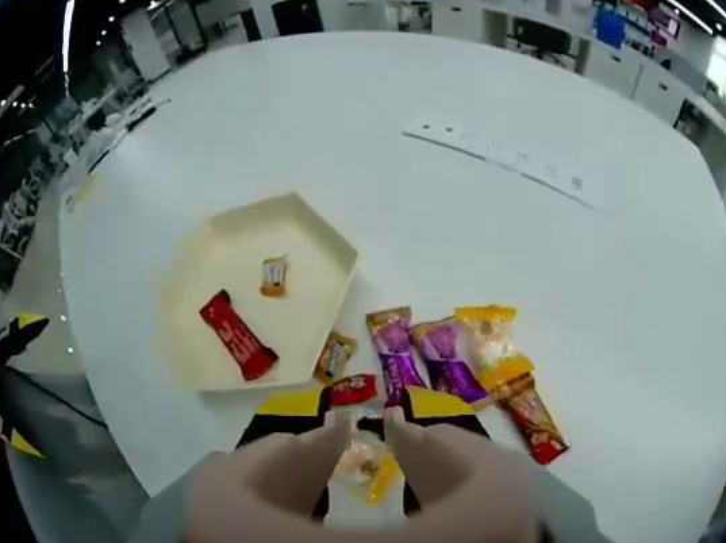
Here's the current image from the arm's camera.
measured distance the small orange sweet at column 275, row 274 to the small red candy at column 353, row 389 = 12.9 cm
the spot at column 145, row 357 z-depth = 25.2 cm
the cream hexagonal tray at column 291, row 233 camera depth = 29.8 cm
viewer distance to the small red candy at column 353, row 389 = 20.5 cm
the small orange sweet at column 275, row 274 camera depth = 26.3 cm
